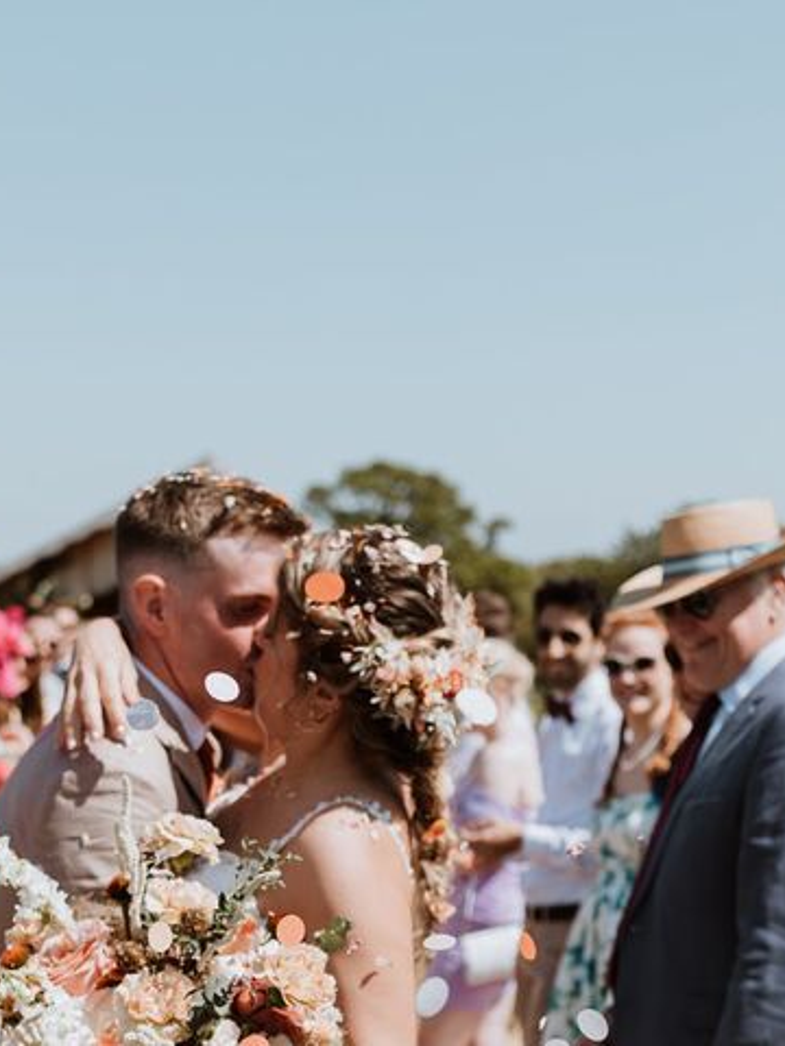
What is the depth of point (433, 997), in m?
2.293
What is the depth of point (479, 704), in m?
2.469
